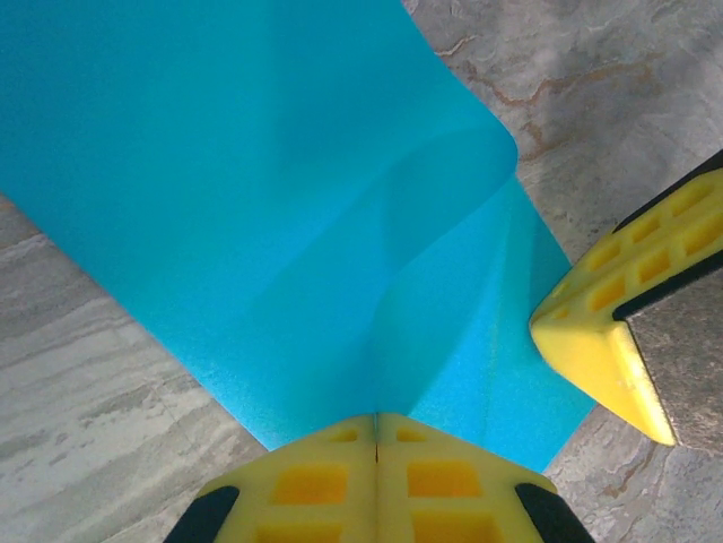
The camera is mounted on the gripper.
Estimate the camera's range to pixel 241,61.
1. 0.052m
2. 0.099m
2
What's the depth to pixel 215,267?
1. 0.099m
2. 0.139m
1
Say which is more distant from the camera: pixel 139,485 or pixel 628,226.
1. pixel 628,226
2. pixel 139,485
1
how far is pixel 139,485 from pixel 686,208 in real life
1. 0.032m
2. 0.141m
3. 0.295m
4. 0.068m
2
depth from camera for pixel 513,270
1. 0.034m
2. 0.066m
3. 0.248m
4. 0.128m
4
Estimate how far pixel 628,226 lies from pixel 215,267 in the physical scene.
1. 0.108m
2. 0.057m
1
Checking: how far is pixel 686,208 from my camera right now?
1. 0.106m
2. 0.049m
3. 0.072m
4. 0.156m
1
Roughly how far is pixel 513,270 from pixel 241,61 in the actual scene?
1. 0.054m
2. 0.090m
2
